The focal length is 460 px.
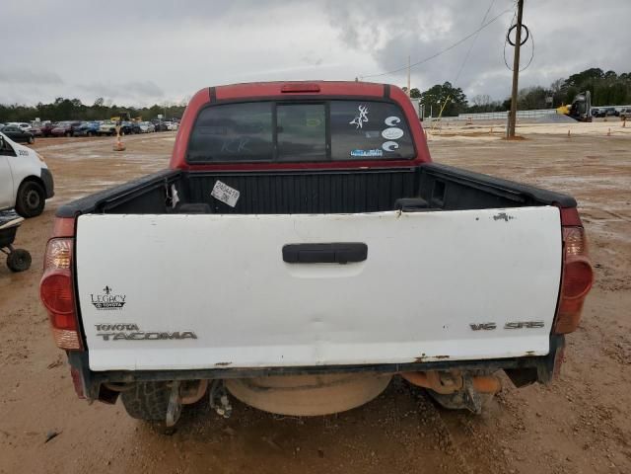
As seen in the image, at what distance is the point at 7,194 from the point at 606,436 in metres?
9.40

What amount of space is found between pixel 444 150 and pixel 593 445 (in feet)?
72.1

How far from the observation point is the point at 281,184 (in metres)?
3.81

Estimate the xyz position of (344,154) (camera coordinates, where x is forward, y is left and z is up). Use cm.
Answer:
(373, -23, 66)

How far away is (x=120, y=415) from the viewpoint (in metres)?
3.08

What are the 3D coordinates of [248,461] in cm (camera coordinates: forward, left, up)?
(260, 38, -126)

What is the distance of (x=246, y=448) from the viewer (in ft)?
8.88

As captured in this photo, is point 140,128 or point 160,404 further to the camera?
point 140,128

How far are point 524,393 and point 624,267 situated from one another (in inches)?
134

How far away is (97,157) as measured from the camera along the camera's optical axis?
2275 cm

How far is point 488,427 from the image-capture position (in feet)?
9.41

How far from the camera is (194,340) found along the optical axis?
194cm

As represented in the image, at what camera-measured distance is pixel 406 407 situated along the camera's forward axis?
3.08m

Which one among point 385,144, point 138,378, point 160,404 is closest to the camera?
point 138,378

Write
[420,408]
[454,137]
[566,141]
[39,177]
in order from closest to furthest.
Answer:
1. [420,408]
2. [39,177]
3. [566,141]
4. [454,137]

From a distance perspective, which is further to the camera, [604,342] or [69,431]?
[604,342]

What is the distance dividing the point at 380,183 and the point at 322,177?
485mm

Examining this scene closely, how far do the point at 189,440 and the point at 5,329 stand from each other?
2.74 m

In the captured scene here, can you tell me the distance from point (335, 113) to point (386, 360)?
2243 millimetres

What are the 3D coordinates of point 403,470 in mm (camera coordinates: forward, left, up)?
(2520, -482, -1273)

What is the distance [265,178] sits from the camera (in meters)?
3.78

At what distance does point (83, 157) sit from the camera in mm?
22906

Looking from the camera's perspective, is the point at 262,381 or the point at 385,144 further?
the point at 385,144
